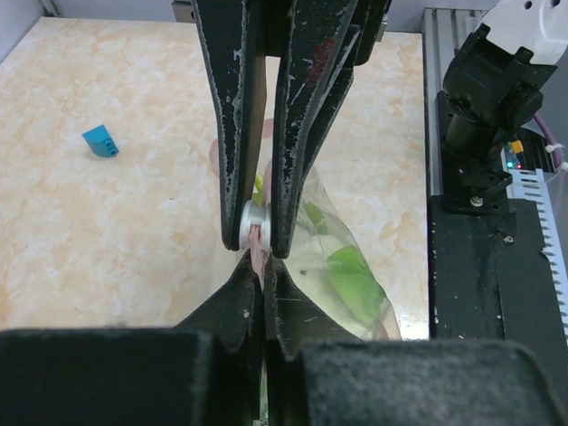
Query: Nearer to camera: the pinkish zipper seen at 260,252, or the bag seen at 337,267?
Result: the pinkish zipper
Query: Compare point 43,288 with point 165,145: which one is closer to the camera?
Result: point 43,288
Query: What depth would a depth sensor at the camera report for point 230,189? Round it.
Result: ~0.11 meters
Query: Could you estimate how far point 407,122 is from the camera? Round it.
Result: ~0.54 meters
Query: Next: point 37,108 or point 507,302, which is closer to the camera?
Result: point 507,302
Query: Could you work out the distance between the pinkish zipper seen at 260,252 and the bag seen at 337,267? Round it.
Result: ~0.10 meters
